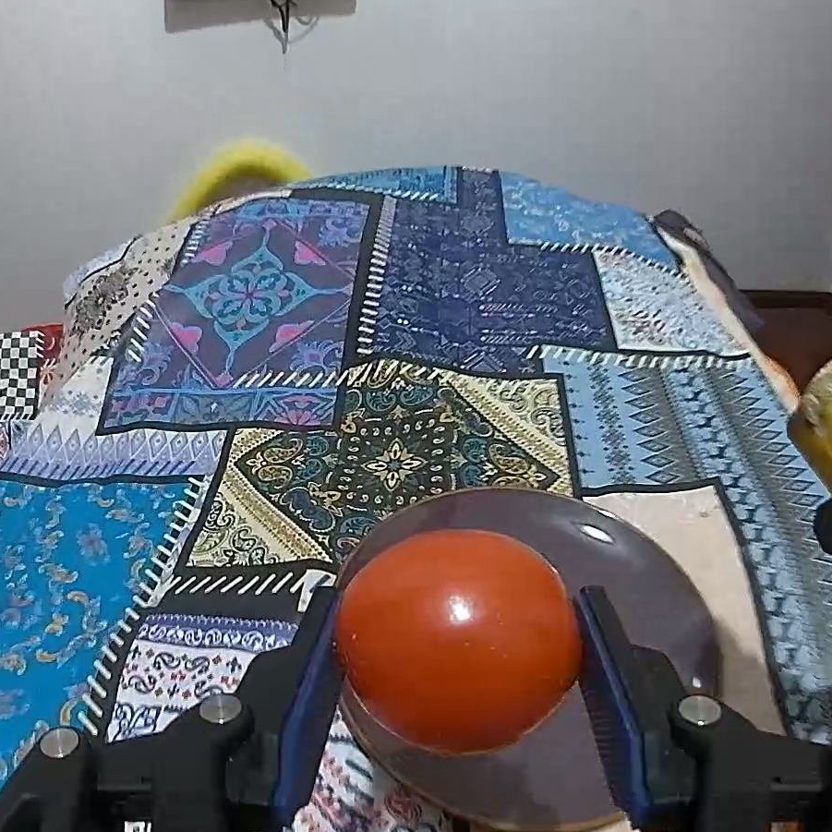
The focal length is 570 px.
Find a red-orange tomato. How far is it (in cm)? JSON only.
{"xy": [459, 637], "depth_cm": 9.4}
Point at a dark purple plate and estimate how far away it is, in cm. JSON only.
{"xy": [541, 783], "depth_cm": 20.6}
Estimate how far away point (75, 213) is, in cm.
101.9
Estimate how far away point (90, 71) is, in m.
0.815
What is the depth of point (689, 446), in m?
0.381
